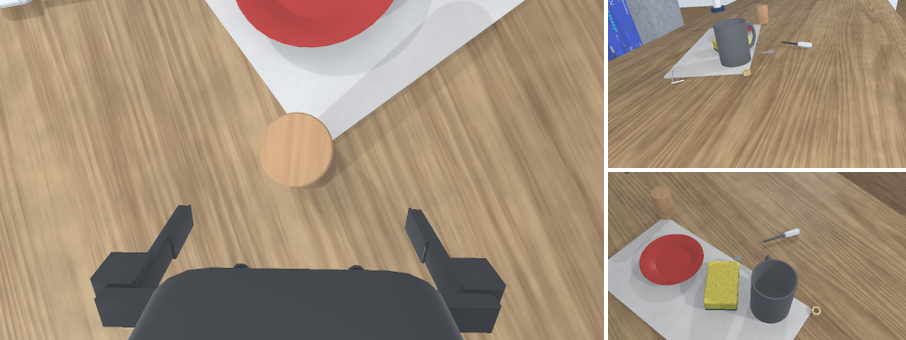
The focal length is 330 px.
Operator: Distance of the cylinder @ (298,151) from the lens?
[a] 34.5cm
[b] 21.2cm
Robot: b
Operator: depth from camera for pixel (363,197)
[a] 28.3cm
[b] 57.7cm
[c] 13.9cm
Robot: a
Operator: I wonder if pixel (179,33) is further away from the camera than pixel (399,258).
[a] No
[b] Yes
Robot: b
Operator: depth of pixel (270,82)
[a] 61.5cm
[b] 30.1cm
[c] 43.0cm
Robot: b
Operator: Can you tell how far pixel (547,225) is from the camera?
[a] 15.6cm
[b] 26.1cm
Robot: b
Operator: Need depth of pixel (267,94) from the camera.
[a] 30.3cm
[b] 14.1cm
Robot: a
